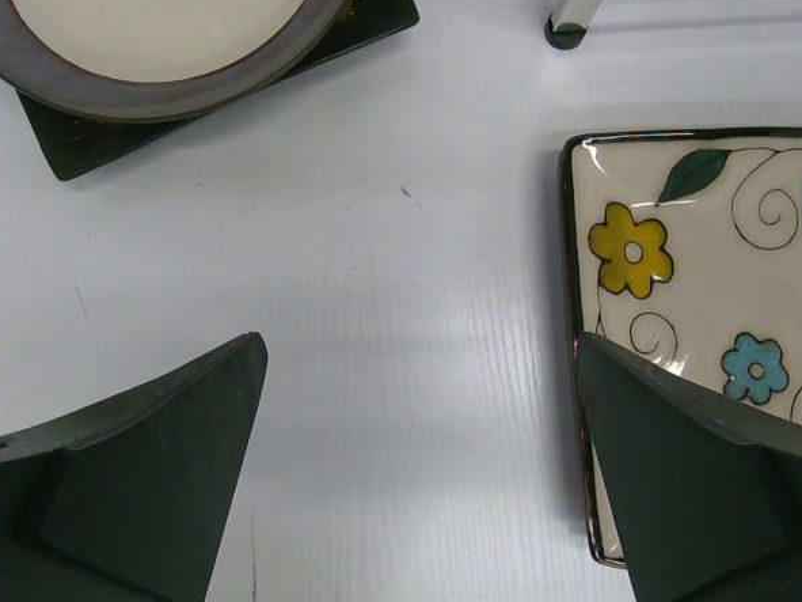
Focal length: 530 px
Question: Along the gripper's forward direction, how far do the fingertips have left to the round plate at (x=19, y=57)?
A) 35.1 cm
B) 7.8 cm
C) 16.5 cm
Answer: C

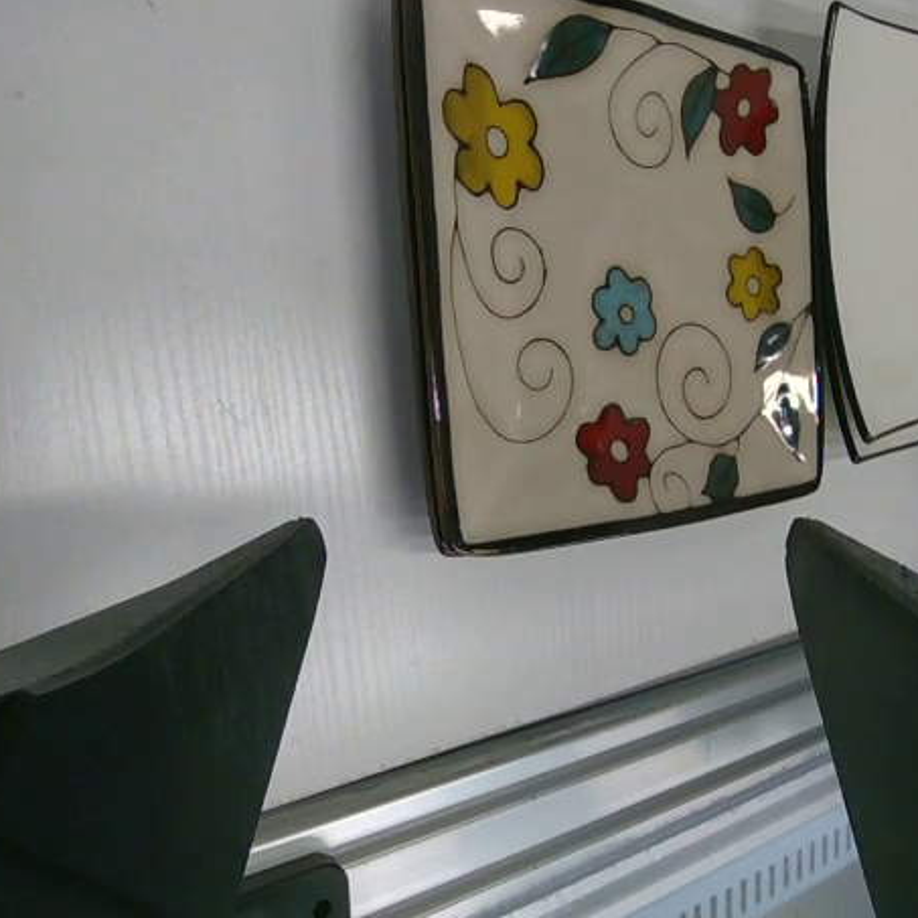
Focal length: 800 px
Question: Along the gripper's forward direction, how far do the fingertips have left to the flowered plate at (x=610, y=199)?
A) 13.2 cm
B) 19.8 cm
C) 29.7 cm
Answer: B

